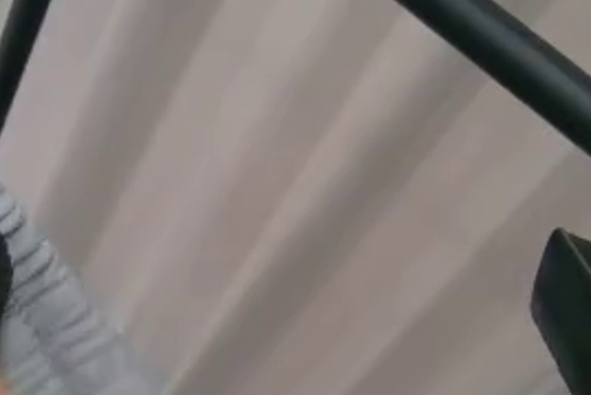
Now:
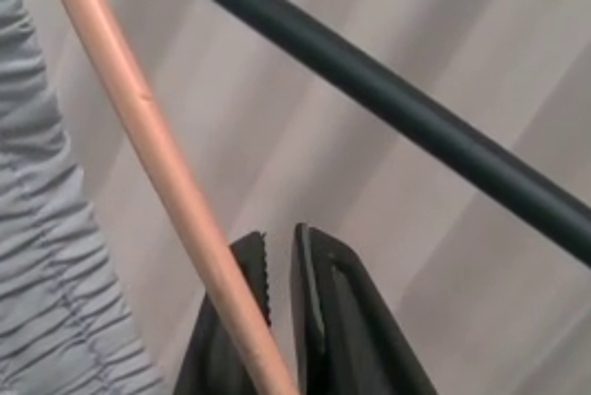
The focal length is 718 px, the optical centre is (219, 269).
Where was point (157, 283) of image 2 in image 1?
[219, 217]
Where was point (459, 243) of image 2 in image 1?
[556, 199]
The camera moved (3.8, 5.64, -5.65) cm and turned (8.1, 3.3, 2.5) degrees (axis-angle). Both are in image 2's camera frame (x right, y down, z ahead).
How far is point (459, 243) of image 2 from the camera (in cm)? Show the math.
In image 1: (556, 199)
Lens distortion: small
Corrected for the turn = (556, 199) rotated by (-8.1, -3.3, -2.5) degrees = (504, 288)
Shift in x = 504 - 459 = 45 px
Pixels from centre = 504 - 219 = 285 px
Depth = (focal length * move right - pixels from centre * move ahead) / shift = (718 * 3.8 - 285 * (-5.65)) / 45 = (2728.4 - (-1610.25)) / 45 = 4338.65 / 45 = 96.4 cm
